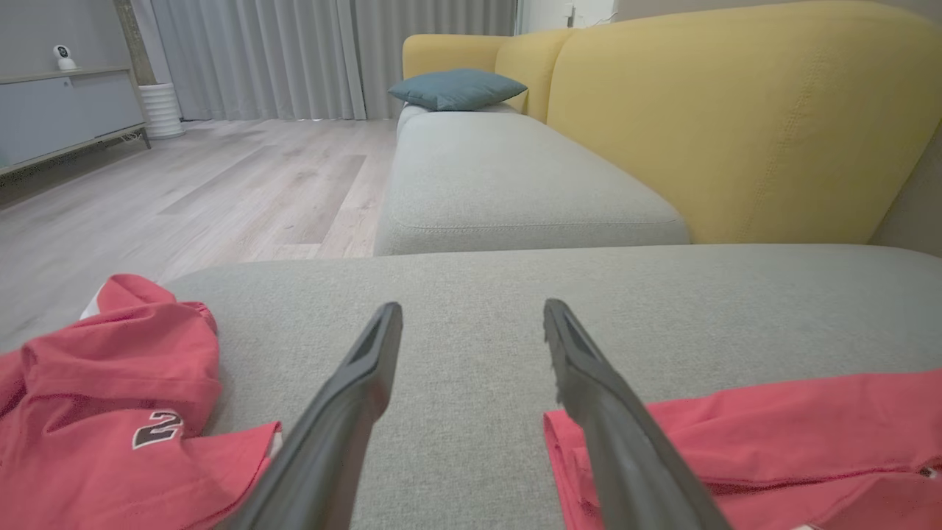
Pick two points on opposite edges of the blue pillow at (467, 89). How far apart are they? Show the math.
Real span ≈ 64.8 cm
Edges: (389, 89), (525, 89)
Apparent span = 525 − 389 = 136 px
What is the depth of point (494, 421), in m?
0.22
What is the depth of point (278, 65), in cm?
313.1
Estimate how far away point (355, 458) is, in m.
0.07
